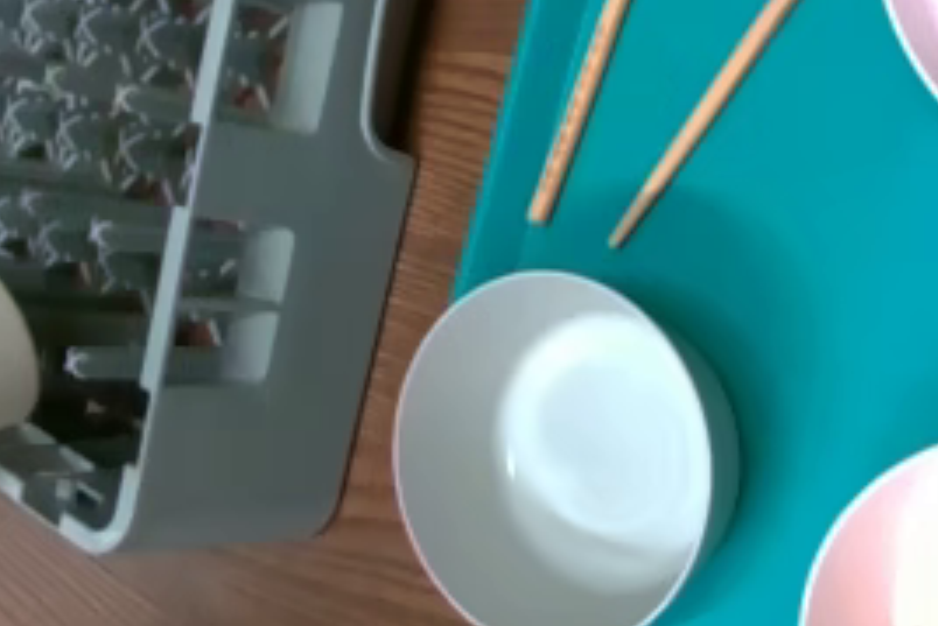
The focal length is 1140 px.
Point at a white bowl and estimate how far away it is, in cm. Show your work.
Location: (561, 417)
Endpoints: (413, 362), (691, 563)
Size in pixels = sqrt((691 - 413)**2 + (563 - 362)**2) = 343 px
Physical size ~ 11.4 cm
Depth = focal length * physical size / size in pixels = 1140 * 11.4 / 343 = 37.9 cm
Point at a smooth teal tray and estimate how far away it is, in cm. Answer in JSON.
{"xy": [918, 302], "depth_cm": 33.0}
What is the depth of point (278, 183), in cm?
41.2
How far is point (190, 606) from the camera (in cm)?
54.7
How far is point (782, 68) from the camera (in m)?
0.358
